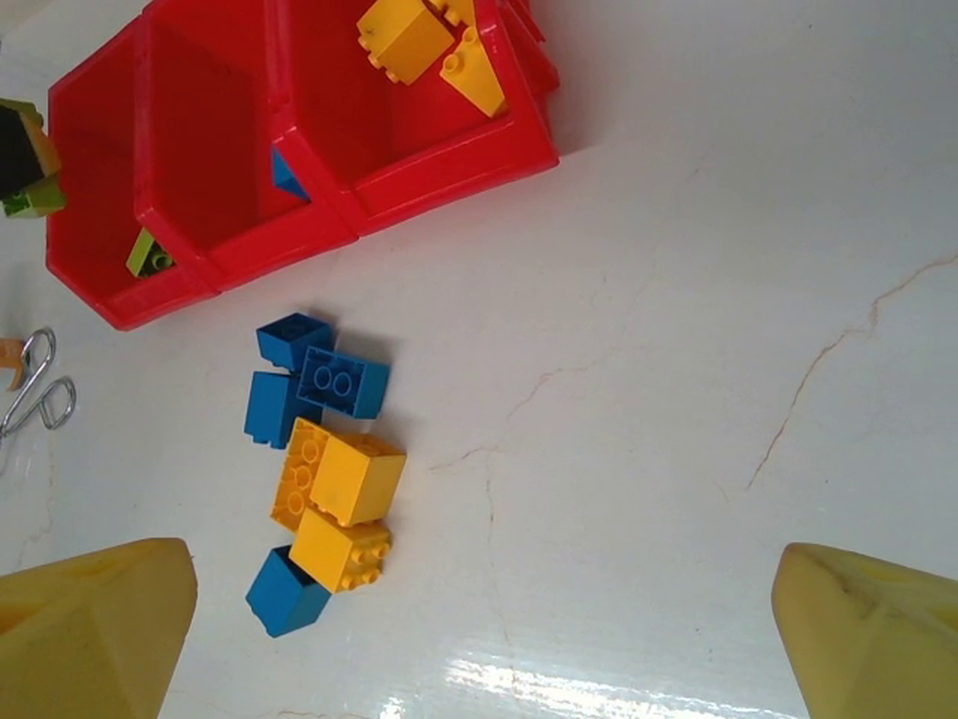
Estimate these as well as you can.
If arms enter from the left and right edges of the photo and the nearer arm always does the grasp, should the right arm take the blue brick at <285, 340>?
No.

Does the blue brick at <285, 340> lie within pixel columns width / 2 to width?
No.

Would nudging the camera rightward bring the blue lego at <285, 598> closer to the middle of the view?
No.

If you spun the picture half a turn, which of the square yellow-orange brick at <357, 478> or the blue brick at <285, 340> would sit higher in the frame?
The square yellow-orange brick.

